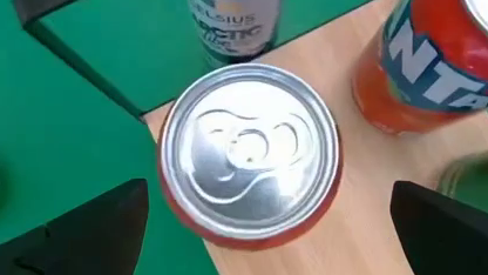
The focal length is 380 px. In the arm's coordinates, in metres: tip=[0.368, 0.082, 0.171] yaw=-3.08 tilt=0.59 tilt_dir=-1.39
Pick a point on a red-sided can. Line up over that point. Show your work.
Red-sided can: pixel (250, 156)
Spot straight below the gripper: (274, 196)
Offset right in the picture ≈ -0.006 m
Offset up in the picture ≈ 0.011 m
Picture right, in the arm's axes = (cos(yaw), sin(yaw)) = (cos(-3.08), sin(-3.08)) = (-0.998, -0.062)
Picture up, in the arm's axes = (-sin(yaw), cos(yaw)) = (0.062, -0.998)
Move = offset right × picture right + offset up × picture up = -0.006 × (-0.998, -0.062) + 0.011 × (0.062, -0.998) = (0.007, -0.011) m
Goal = tip + move = (0.368, 0.082) + (0.007, -0.011) = (0.375, 0.071) m
Distance to move = √(0.007² + (-0.011)²) = 0.013 m
Already lined up (within 0.02 m)? 0.013 < 0.02, so yes
